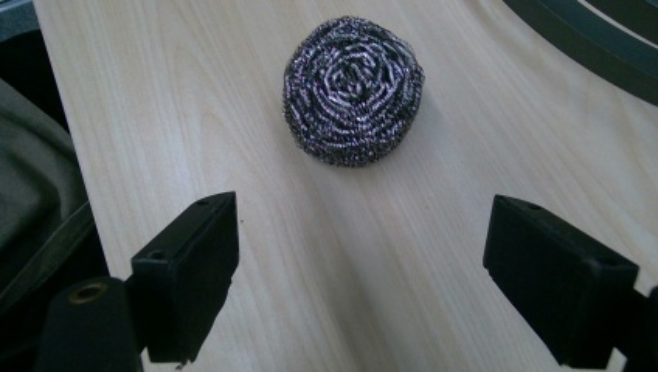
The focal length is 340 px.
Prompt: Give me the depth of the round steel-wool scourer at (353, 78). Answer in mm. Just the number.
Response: 131

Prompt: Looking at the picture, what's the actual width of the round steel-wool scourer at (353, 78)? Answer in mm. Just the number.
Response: 56

